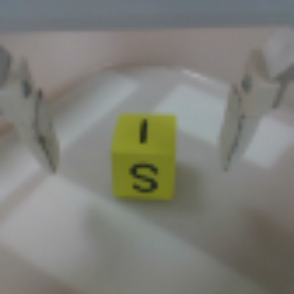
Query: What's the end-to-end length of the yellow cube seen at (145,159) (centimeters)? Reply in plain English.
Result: The estimate for the length of the yellow cube seen at (145,159) is 4.4 cm.
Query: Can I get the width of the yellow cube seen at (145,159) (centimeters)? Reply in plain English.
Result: Measured across, the yellow cube seen at (145,159) comes to 2.8 cm.
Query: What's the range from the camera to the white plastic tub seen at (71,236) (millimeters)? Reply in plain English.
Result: The distance between the lens and the white plastic tub seen at (71,236) is 184 mm.
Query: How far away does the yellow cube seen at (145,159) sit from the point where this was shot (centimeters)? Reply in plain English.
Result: The depth of the yellow cube seen at (145,159) is 17.5 cm.
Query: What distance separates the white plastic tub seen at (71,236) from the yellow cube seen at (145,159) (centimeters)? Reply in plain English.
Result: The direct distance between the white plastic tub seen at (71,236) and the yellow cube seen at (145,159) works out to 5.4 cm.
